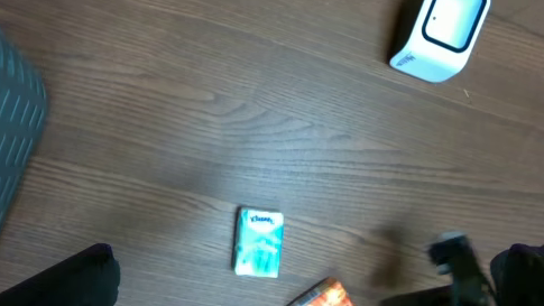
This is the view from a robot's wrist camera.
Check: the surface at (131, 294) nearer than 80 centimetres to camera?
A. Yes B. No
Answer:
A.
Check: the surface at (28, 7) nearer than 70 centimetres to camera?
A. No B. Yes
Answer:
B.
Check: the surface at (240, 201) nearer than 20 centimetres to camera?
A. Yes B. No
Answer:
B.
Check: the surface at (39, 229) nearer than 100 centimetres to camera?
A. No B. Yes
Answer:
B.
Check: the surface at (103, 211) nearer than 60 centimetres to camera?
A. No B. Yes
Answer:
B.
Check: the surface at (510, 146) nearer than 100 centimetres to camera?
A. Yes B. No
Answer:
A.
